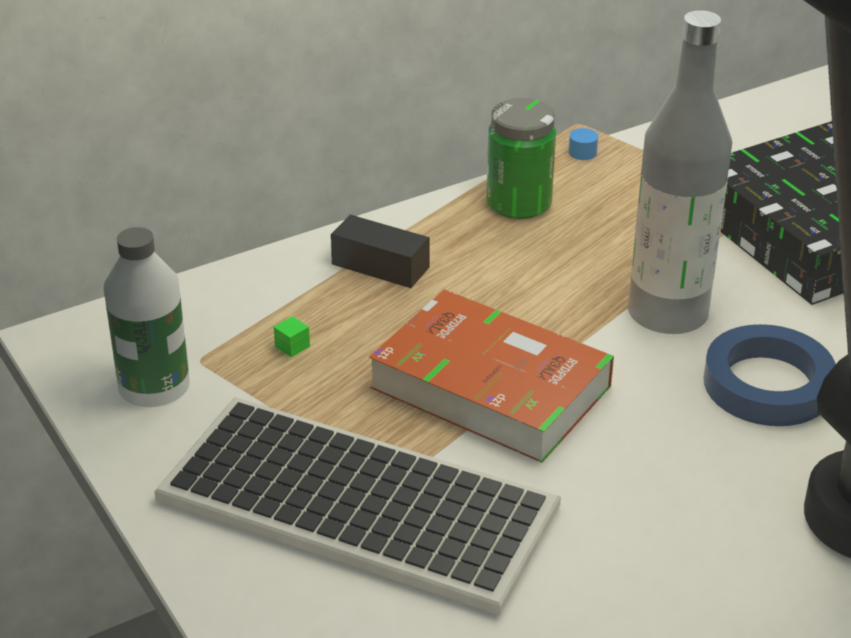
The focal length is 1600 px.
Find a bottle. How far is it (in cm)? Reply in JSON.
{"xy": [682, 192], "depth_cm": 138.1}
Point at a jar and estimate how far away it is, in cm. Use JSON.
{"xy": [520, 158], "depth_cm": 157.5}
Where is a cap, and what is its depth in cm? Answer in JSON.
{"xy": [583, 144], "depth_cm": 170.4}
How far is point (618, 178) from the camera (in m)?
1.69
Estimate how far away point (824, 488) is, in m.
1.26
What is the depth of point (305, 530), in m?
1.25
